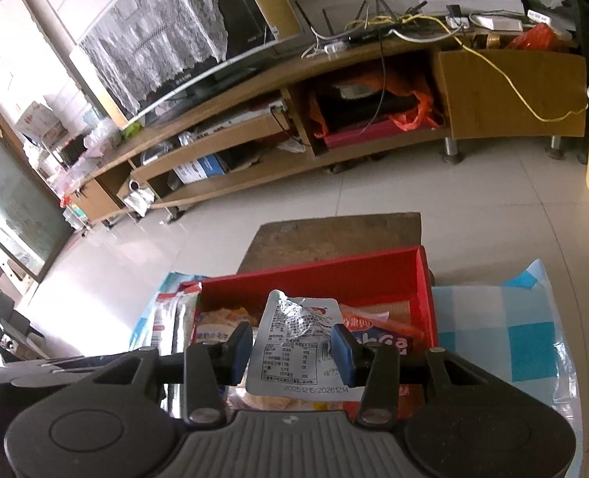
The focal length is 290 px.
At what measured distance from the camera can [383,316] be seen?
27.6cm

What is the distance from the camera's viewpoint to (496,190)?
2.126ft

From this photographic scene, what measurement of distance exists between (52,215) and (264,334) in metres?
2.958

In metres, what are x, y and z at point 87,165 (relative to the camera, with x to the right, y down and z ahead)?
(-1.005, -0.385, 1.137)

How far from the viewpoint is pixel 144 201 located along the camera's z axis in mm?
1178

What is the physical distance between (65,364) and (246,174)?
2.836ft

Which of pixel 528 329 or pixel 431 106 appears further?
pixel 431 106

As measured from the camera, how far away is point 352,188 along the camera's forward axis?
876 millimetres

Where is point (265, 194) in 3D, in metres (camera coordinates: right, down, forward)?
(-0.105, -0.164, 1.049)

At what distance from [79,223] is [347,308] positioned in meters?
2.546

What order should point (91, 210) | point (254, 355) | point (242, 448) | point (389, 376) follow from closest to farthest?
point (242, 448) → point (389, 376) → point (254, 355) → point (91, 210)

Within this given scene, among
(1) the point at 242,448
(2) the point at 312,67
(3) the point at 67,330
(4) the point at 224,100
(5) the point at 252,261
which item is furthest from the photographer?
(3) the point at 67,330

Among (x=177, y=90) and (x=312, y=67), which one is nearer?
(x=312, y=67)

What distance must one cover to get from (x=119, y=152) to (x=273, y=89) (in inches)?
30.84

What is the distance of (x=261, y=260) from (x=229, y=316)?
0.150 m

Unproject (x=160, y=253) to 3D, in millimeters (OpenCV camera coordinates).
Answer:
(-549, 54, 1113)

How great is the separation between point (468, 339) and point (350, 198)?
2.157 feet

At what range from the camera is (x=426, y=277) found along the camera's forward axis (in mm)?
220

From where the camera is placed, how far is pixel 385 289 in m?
0.288

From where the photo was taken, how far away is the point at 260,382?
119mm

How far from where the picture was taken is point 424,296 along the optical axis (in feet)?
0.739

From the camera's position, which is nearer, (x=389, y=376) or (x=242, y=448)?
(x=242, y=448)

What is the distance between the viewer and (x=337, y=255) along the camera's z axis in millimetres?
398
